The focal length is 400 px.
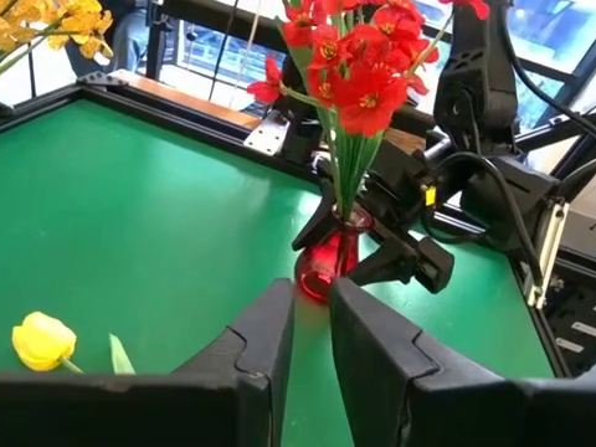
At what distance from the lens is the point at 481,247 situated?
0.647 metres

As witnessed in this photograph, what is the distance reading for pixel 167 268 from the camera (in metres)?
0.404

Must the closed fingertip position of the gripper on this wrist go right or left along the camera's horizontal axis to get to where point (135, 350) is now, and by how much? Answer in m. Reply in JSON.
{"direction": "left", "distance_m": 0.137}

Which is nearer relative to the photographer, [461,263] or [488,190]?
[488,190]

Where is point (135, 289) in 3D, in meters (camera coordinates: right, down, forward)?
(-0.154, 0.063, 0.370)

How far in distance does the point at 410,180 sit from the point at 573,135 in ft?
1.024

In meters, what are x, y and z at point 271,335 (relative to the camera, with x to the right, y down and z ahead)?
(-0.005, 0.020, 0.071)

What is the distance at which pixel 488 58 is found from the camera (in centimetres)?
37.5

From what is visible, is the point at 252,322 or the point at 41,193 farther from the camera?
the point at 41,193

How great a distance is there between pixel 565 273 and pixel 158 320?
0.623m

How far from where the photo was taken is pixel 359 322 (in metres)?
0.077

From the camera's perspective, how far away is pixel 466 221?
0.674 m

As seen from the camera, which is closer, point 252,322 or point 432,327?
point 252,322

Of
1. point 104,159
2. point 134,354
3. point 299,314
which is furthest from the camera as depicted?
point 104,159

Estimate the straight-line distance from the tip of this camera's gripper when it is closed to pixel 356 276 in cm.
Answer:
27.2

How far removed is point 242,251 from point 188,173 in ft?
0.545

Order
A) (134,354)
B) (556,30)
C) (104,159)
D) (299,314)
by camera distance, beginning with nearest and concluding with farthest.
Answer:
(134,354) → (299,314) → (104,159) → (556,30)

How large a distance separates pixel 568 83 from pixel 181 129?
3.165 m

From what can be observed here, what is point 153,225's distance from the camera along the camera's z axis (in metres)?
0.449

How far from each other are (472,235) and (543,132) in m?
0.179

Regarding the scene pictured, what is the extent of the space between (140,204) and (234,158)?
196mm

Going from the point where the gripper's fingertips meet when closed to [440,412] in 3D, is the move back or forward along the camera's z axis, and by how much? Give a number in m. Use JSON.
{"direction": "back", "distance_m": 0.062}

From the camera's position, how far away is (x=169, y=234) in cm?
44.6

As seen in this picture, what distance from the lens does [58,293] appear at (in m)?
0.339

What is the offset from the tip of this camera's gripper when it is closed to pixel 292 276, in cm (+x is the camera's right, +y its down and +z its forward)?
(-1.0, 4.0, 34.5)

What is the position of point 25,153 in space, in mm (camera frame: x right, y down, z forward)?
(-342, -88, 478)

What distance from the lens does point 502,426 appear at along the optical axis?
0.037 meters
